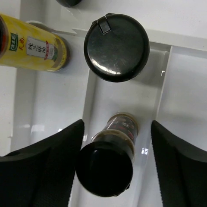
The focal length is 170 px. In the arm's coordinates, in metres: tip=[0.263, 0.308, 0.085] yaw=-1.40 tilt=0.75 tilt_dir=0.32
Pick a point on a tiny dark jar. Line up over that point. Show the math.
Tiny dark jar: at (111, 166)
Spot straight below the gripper: (117, 124)
Error right in the picture ≈ 0.005 m (measured parallel to the ground, though from here the point appears left of the landing spot)
Error up in the picture ≈ -0.015 m
Picture right, in the arm's axes = (cos(yaw), sin(yaw)) = (cos(-1.40), sin(-1.40)) = (0.170, -0.985)
Picture up, in the arm's axes = (-sin(yaw), cos(yaw)) = (0.985, 0.170)
Move = error right × picture right + error up × picture up = 0.005 × (0.170, -0.985) + (-0.015) × (0.985, 0.170) = (-0.014, -0.007) m
Goal = tip + move = (0.263, 0.308) + (-0.014, -0.007) = (0.249, 0.301) m
Distance to move = √((-0.014)² + (-0.007)²) = 0.016 m
Already lined up (within 0.02 m)? 0.016 < 0.02, so yes
